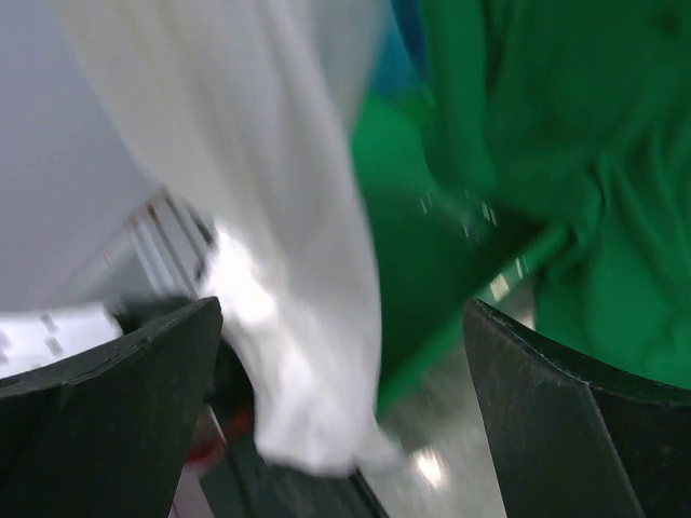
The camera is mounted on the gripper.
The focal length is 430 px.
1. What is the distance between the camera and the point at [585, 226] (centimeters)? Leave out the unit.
30.1
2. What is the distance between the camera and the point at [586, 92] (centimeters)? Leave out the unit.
31.1
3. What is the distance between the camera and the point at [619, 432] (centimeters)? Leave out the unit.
6.1
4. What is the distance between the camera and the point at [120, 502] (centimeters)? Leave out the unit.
8.9
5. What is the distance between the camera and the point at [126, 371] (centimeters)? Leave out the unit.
9.0
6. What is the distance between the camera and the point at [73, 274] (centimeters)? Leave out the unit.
59.0
